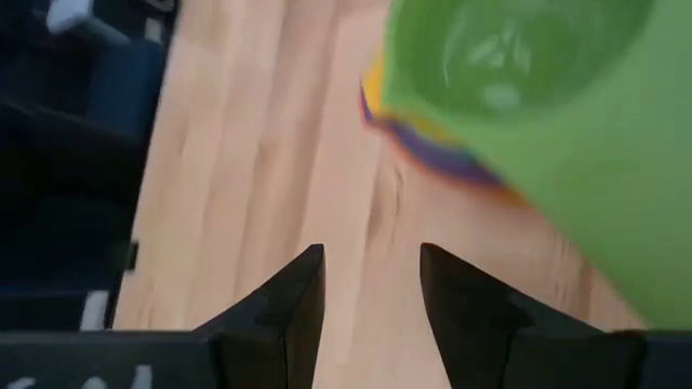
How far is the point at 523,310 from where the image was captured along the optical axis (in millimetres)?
64

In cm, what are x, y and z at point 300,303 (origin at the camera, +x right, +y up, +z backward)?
(-0.8, -2.1, -6.7)

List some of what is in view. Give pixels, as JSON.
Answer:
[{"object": "green cup", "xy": [531, 119]}]

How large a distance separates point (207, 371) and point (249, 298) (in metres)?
0.034

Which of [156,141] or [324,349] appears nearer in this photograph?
[324,349]

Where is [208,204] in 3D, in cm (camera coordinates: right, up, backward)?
(-9.4, -0.7, -24.7)

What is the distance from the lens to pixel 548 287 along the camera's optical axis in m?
0.126

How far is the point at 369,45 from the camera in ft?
0.624

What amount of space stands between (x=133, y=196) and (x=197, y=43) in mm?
149

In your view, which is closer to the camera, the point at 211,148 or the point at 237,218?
the point at 237,218

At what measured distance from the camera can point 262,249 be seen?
0.688 ft

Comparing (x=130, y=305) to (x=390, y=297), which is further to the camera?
(x=130, y=305)

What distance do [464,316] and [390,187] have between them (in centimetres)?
9.7

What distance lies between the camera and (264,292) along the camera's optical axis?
0.236ft

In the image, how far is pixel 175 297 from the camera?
0.821 ft

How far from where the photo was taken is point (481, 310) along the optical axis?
0.069 meters

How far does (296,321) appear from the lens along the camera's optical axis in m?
0.064

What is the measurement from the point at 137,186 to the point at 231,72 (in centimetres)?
14.7
